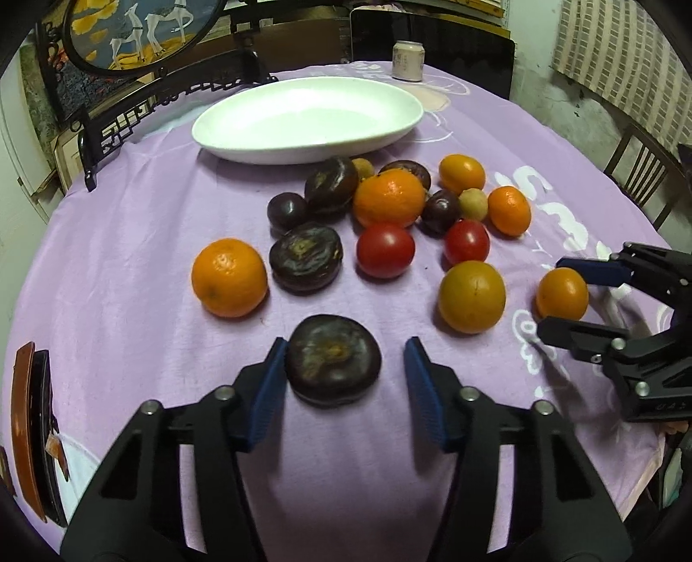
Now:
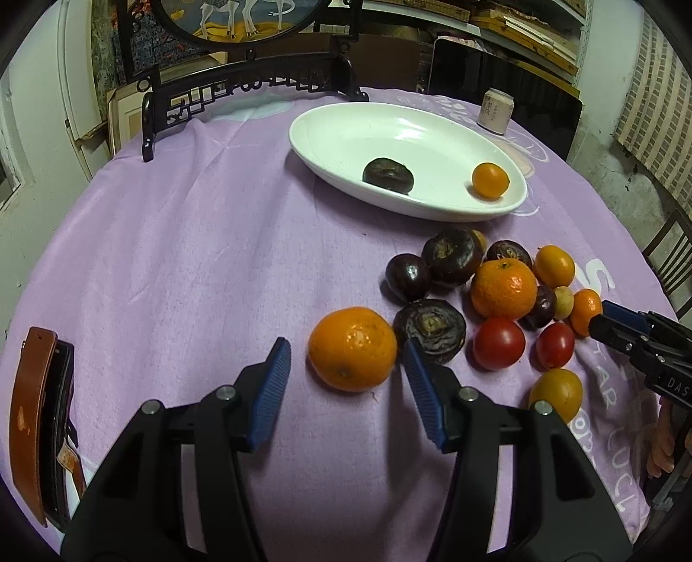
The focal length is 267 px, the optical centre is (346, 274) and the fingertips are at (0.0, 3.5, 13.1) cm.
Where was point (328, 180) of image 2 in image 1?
[225, 156]
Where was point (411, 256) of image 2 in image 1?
[287, 193]
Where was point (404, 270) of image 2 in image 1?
[280, 208]
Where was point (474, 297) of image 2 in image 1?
[356, 213]
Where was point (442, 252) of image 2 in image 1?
[319, 183]
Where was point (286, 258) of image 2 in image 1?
[190, 227]
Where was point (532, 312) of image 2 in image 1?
[427, 215]
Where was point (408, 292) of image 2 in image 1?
[288, 226]
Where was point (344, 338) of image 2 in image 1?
[209, 265]
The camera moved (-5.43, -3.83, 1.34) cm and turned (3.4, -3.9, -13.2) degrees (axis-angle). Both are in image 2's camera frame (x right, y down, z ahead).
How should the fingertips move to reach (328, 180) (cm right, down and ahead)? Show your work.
Match in image 1: (225, 156)
Lens distortion: too large to triangulate
Depth: about 19.4 cm
Right of the camera: about -1.4 cm
Down from the camera: about -7.2 cm
From the fingertips = (right, down, depth) - fingertips = (-1.4, -7.2, 19.4) - (0.0, 3.5, 13.1) = (-1.4, -10.7, 6.3) cm
Would closing now pinch that exact spot? no
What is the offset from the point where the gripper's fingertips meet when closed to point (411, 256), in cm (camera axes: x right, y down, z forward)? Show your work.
Match in image 1: (287, 193)
Lens distortion: small
With the camera's turn undone = (287, 193) rotated by (-3.4, 3.9, 13.2) degrees = (324, 202)
Parallax in x = 324 - 411 = -87 px
Pixels from centre = 324 - 346 = -22 px
Depth = (focal length * move right - pixels from centre * move ahead) / parallax = (267 * (-5.43) - (-22) * 1.34) / (-87) = (-1449.81 - (-29.48)) / (-87) = -1420.33 / (-87) = 16.3 cm
Right of the camera = (x - centre x) * depth / focal length = (411 - 346) * 16.3 / 267 = 4.0 cm
Down from the camera = (y - centre y) * depth / focal length = (256 - 274) * 16.3 / 267 = -1.1 cm
From the fingertips = (right, down, depth) - fingertips = (4.0, -1.1, 16.3) - (0.0, 3.5, 13.1) = (4.0, -4.6, 3.2) cm
Would closing now pinch that exact spot? no
